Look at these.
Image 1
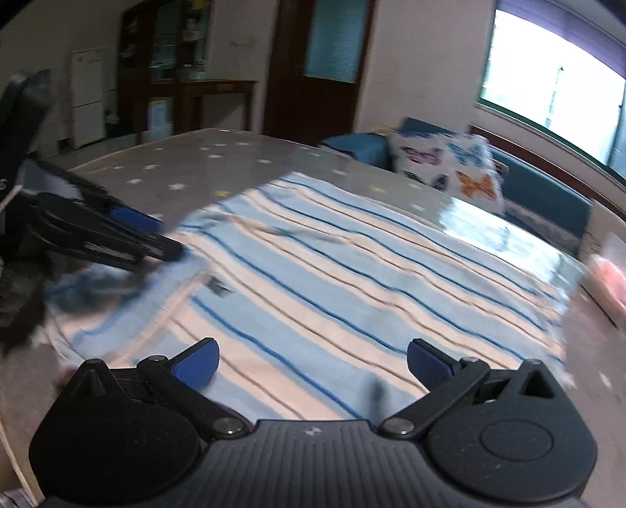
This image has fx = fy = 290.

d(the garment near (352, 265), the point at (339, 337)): 9.5cm
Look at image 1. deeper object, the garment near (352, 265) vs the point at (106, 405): the garment near (352, 265)
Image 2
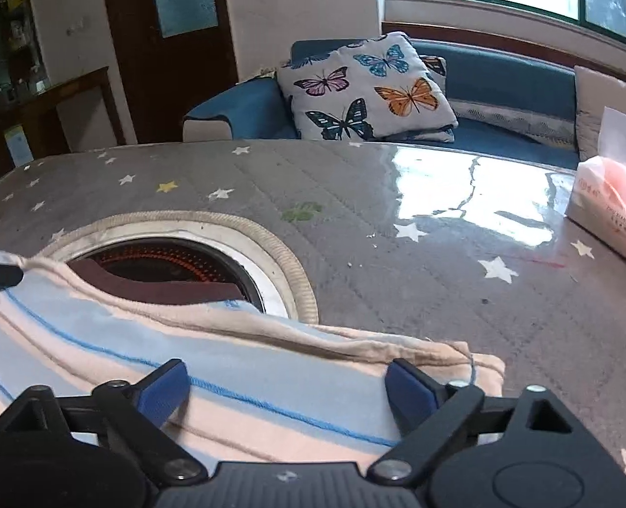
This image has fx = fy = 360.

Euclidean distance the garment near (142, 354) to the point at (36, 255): 21.4cm
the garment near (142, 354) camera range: 17.9cm
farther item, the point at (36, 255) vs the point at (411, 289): the point at (36, 255)
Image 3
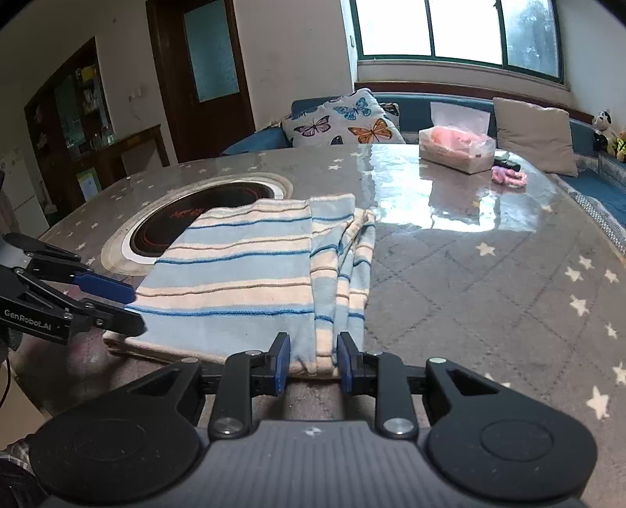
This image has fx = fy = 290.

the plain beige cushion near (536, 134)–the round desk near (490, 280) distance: 183.9cm
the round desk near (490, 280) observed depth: 21.3cm
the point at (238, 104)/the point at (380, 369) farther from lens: the point at (238, 104)
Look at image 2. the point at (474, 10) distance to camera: 166.2cm
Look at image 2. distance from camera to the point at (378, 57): 127.7cm
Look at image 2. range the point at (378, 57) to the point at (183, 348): 142.6cm
